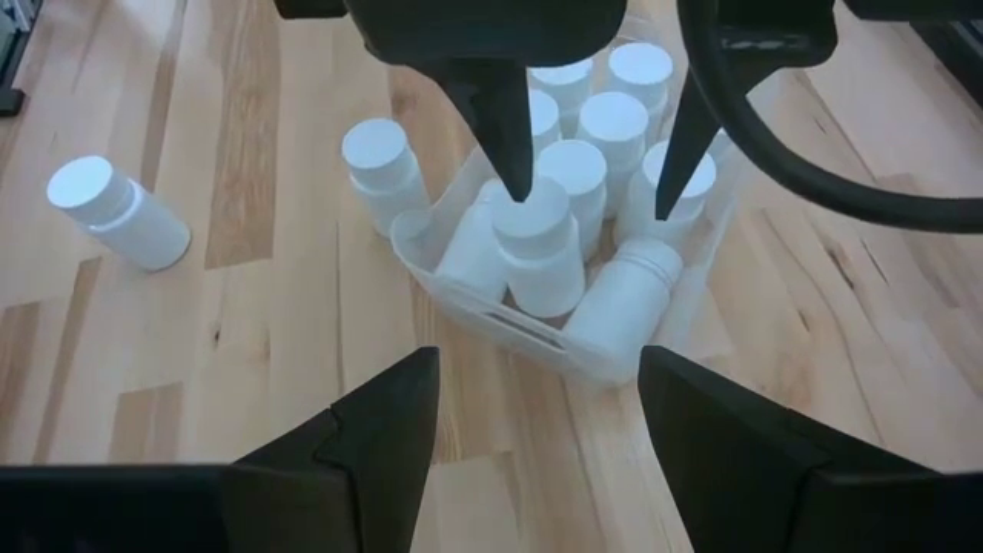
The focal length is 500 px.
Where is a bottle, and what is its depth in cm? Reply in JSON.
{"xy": [114, 209], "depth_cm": 28.0}
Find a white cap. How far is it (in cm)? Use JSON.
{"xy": [89, 191], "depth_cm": 26.9}
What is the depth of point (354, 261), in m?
0.319
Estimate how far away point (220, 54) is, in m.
0.421
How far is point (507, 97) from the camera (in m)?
0.174
